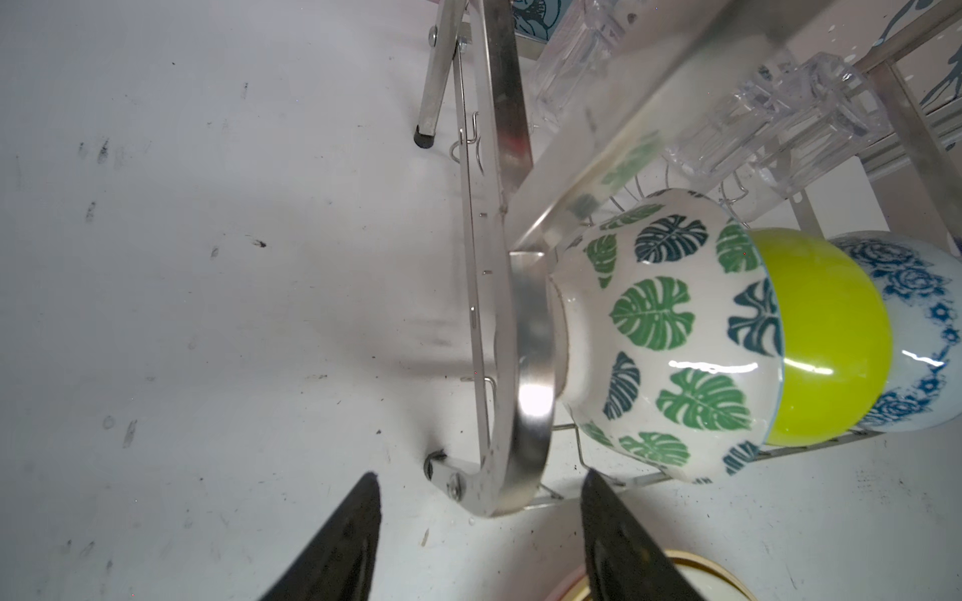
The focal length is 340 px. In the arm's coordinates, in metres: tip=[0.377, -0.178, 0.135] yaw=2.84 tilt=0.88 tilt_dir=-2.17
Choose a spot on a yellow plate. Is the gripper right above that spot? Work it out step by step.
Yellow plate: pixel (829, 301)
Where the gripper would land: (408, 457)
Gap right in the picture ≈ 0.146 m
Gap up in the picture ≈ 0.059 m
Picture right, in the arm's axes = (cos(yaw), sin(yaw)) = (cos(2.84), sin(2.84)) = (-0.955, 0.297)
Picture up, in the arm's axes = (-sin(yaw), cos(yaw)) = (-0.297, -0.955)
Move = gap right × picture right + gap up × picture up = 0.146 × (-0.955, 0.297) + 0.059 × (-0.297, -0.955) = (-0.157, -0.013) m
Goal = tip + move = (0.377, -0.178) + (-0.157, -0.013) = (0.220, -0.191) m
Length of the move = √((-0.157)² + (-0.013)²) = 0.158 m
Lined up (within 0.02 m)? 0.158 ≥ 0.02, so no
